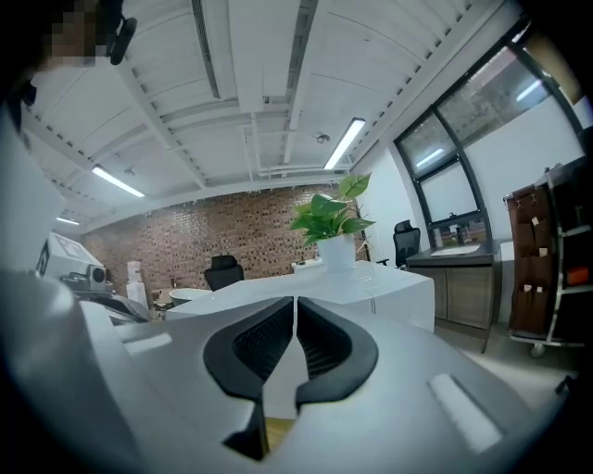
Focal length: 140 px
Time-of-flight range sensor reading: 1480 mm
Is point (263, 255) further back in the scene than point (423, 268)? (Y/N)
Y
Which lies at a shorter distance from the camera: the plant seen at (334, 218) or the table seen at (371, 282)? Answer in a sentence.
The table is closer to the camera.
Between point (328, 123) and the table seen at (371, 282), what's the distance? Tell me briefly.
About 2.54m.
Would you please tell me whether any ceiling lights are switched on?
Yes, there are lit strip lights on the ceiling.
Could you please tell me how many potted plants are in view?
Just one.
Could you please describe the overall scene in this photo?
This is a wide-angle view of an indoor room that looks like an office or workshop, with a white ceiling, strip lights and a patterned brown wall at the back. A leafy green plant in a white pot stands on a shiny white surface, with dark chairs further back and a dark-framed window on the right. The gripper's black jaws are in the foreground.
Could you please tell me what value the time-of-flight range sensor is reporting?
1480 mm.
